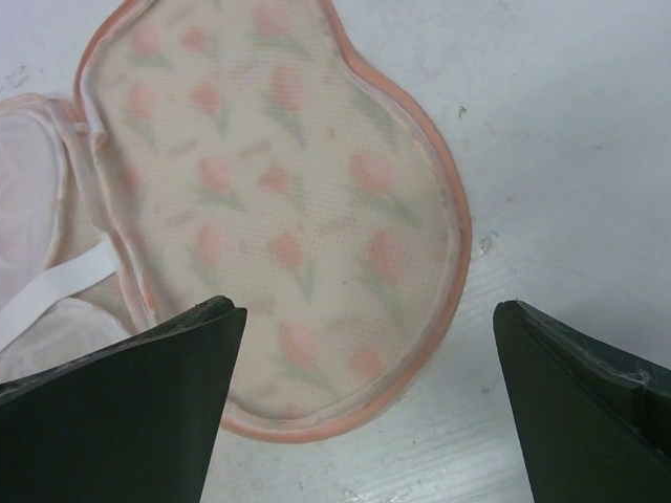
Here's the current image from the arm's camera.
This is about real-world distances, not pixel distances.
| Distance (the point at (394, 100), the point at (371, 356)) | 13.6 cm |
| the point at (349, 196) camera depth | 24.6 cm |
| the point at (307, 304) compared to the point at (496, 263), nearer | The point at (496, 263) |
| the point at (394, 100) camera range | 24.2 cm |
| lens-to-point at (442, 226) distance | 22.3 cm |
